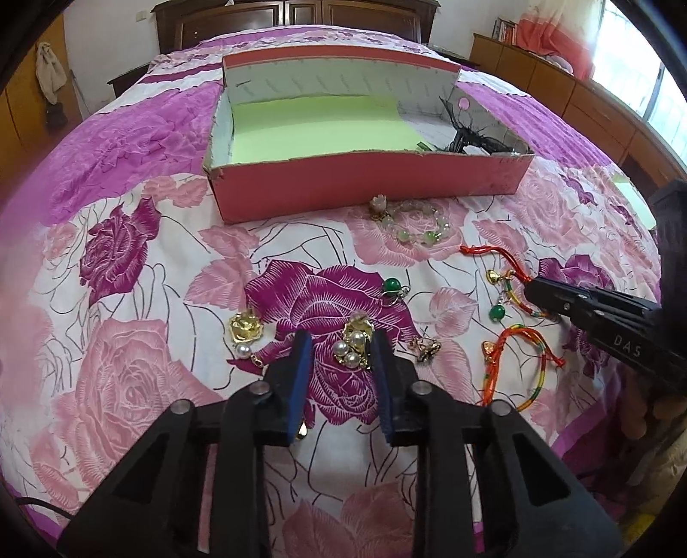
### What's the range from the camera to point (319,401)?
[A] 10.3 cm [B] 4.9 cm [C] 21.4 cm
[A] 10.3 cm

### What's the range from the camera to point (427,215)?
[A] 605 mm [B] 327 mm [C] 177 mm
[C] 177 mm

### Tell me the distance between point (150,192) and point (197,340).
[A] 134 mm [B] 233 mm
[A] 134 mm

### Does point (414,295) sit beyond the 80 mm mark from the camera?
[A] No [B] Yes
[B] Yes

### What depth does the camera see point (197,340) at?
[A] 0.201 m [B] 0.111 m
[B] 0.111 m

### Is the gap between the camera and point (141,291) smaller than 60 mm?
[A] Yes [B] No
[B] No

